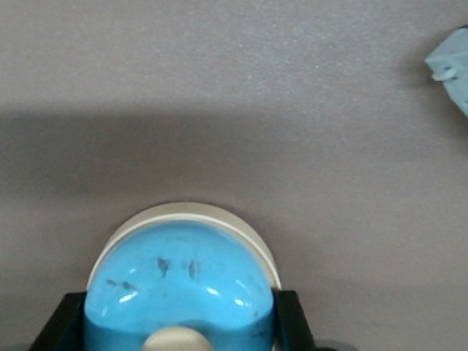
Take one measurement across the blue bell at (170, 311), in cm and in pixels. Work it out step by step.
Physical size ≈ 5.4 cm
Endpoints: (85, 303), (273, 321)
Apparent size = √((273 − 85)² + (321 − 303)²) = 189 px
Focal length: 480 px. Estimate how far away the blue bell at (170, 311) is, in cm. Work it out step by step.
Distance from the camera = focal length × physical size ÷ apparent size = 480 × 5.4 ÷ 189 = 13.7 cm
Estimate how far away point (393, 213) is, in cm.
16.5
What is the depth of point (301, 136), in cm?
16.2
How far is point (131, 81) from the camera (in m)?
0.16
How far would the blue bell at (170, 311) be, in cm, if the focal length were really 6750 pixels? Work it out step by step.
Distance from the camera = focal length × physical size ÷ apparent size = 6750 × 5.4 ÷ 189 = 192.9 cm
